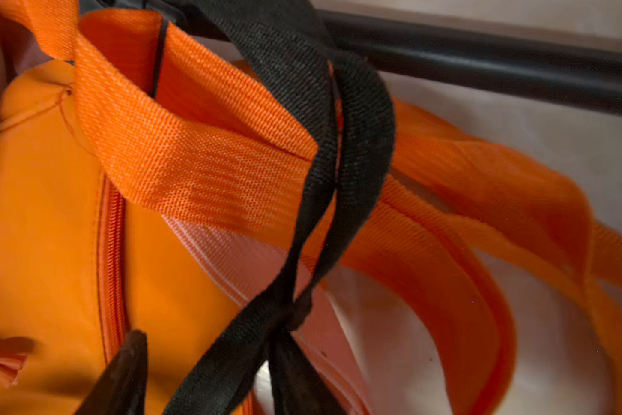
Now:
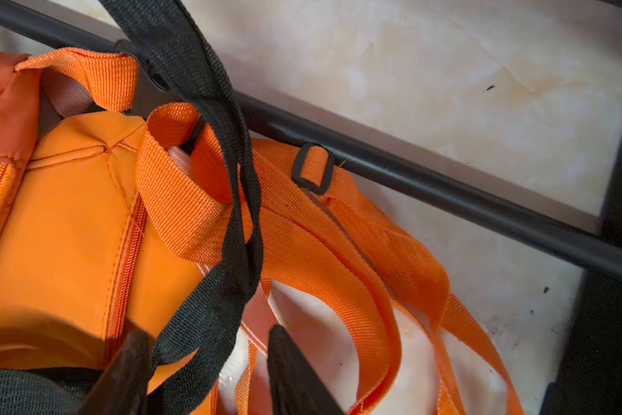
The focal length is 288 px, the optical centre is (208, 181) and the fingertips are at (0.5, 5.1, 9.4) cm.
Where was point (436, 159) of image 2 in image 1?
[569, 39]
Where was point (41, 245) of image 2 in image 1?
[24, 215]
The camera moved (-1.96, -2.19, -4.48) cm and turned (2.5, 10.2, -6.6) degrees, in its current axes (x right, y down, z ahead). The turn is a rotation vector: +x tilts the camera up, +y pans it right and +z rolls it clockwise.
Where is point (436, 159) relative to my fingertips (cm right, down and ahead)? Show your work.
Same point in image 1: (569, 39)
Lens distortion: small, but non-square pixels can throw off triangulation
Depth ≈ 20.4 cm
Right of the camera ≈ 16.3 cm
Down from the camera ≈ -1.5 cm
From the fingertips = (right, down, depth) - fingertips = (16.3, -1.5, 20.4) - (0.5, 5.1, 9.4) = (15.8, -6.6, 11.0) cm
Between the fingers? no
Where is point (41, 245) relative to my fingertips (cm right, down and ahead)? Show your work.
Same point in image 1: (24, 215)
Lens distortion: small
With the camera's turn undone = (24, 215) rotated by (-2.5, -10.2, 6.6) degrees = (-64, 206)
Shift in x = -64 - 41 = -105 px
Pixels from centre = -64 - 208 = -272 px
Depth = (focal length · move right - pixels from centre · move ahead) / shift = (288 · (-1.96) - (-272) · (-4.48)) / (-105) = (-564.48 - 1218.56) / (-105) = -1783.04 / (-105) = 17.0 cm
Right of the camera ≈ -9.8 cm
Down from the camera ≈ 3.5 cm
From the fingertips = (right, down, depth) - fingertips = (-9.8, 3.5, 17.0) - (0.5, 5.1, 9.4) = (-10.3, -1.6, 7.6) cm
Between the fingers? no
